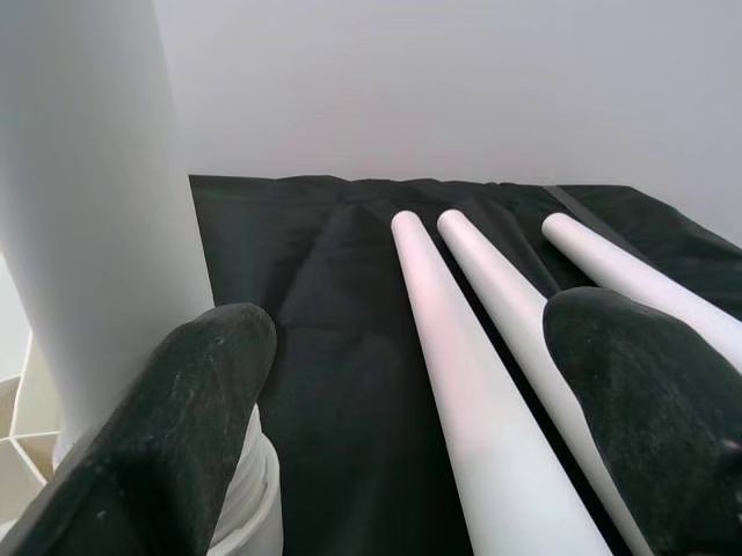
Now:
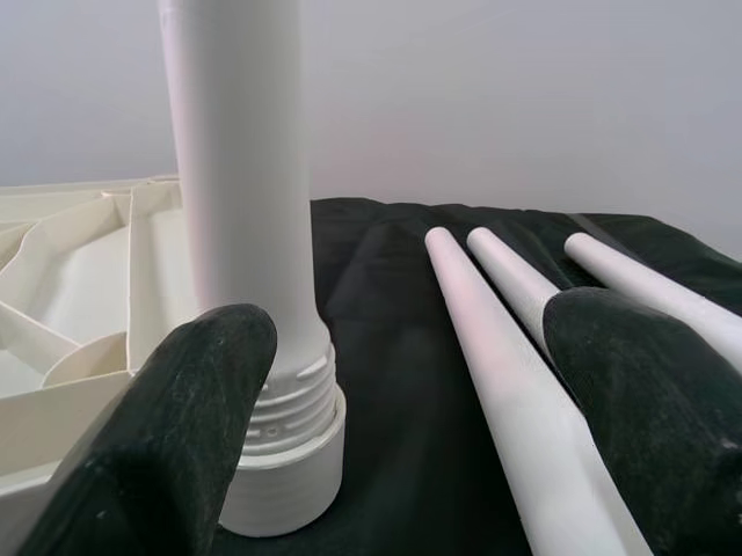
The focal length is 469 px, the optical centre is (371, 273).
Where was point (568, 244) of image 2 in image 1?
[546, 226]
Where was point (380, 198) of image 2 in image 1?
[344, 175]
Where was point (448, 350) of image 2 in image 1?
[412, 364]
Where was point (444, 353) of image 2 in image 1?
[408, 369]
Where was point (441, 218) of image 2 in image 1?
[410, 197]
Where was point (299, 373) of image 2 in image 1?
hidden
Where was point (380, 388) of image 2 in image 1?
[334, 419]
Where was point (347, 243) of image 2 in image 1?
[307, 231]
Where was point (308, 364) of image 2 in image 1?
hidden
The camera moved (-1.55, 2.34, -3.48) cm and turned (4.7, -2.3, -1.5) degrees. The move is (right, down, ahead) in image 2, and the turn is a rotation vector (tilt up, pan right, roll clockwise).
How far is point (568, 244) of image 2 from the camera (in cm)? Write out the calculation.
Match in image 1: (546, 226)
Lens distortion: small
Corrected for the turn = (546, 226) rotated by (-4.7, 2.3, 1.5) degrees = (568, 269)
Shift in y = 269 − 244 = 25 px
Pixels from centre = 269 − 273 = -4 px
Depth = (focal length × move down − pixels from centre × move ahead) ÷ shift = (469 × 2.34 − (-4) × (-3.48)) ÷ 25 = (1097.46 − 13.92) ÷ 25 = 1083.54 ÷ 25 = 43.3 cm
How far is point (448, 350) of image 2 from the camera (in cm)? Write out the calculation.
Match in image 1: (412, 364)
Lens distortion: small
Corrected for the turn = (412, 364) rotated by (-4.7, 2.3, 1.5) degrees = (429, 406)
Shift in y = 406 − 350 = 56 px
Pixels from centre = 406 − 273 = 133 px
Depth = (focal length × move down − pixels from centre × move ahead) ÷ shift = (469 × 2.34 − 133 × (-3.48)) ÷ 56 = (1097.46 − (-462.84)) ÷ 56 = 1560.3 ÷ 56 = 27.9 cm
